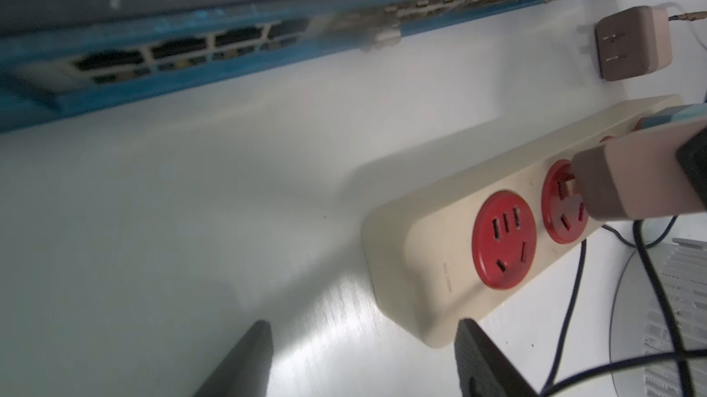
A robot computes the horizontal offset from the pink plug to the strip in image pixels, with x increasing rightward. Is that offset positive or negative?
negative
If the image were spun a whole turn in its own plane, would the pink plug lie to the right or left of the strip?
right
In top-left-origin pixel coordinates, is the y of the pink plug minus the y of the strip positive or negative?
negative
